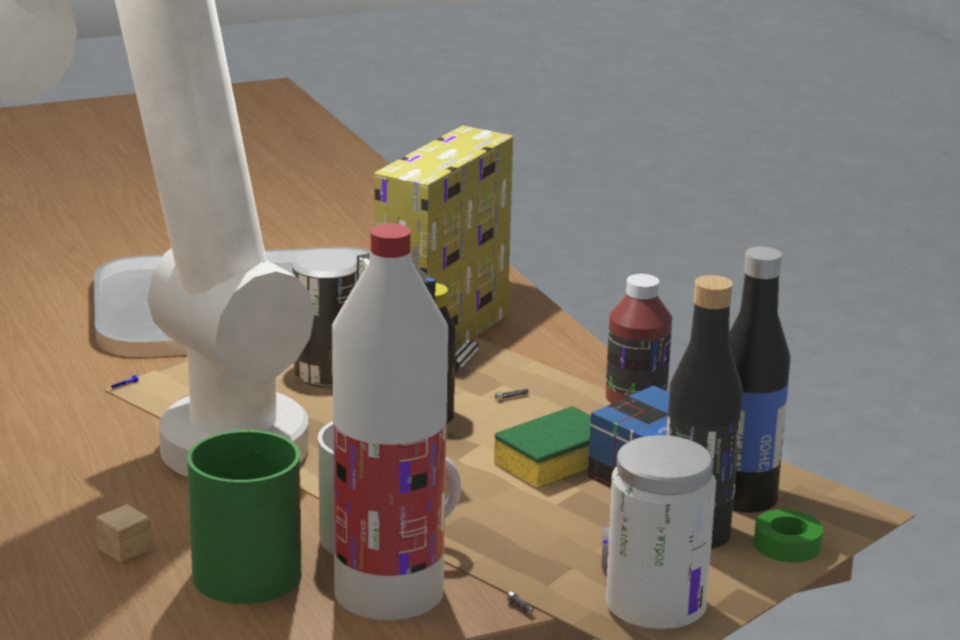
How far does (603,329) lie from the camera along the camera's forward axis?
14.205 feet

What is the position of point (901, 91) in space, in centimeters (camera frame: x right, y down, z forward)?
(123.2, -66.8, 594.9)

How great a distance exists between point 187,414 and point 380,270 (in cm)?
39.9

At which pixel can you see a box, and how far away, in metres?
(456, 220), 2.002 metres

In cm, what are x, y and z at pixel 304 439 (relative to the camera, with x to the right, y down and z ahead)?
(-15.8, 10.7, 182.9)

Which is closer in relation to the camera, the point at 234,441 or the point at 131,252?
the point at 234,441

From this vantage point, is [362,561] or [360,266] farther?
[360,266]

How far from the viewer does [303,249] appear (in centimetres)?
226.4

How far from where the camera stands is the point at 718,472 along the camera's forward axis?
5.514 feet

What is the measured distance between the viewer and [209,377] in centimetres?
178.2

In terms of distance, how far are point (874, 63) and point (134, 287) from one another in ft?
14.372

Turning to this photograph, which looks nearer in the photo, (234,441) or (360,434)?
(360,434)

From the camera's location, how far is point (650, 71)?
607.9 centimetres

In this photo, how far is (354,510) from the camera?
1.571 meters

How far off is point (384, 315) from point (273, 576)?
0.823ft

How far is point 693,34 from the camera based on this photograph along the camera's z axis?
6463 millimetres

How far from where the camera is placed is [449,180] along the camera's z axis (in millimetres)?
1971

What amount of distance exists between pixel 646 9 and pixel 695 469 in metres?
5.318
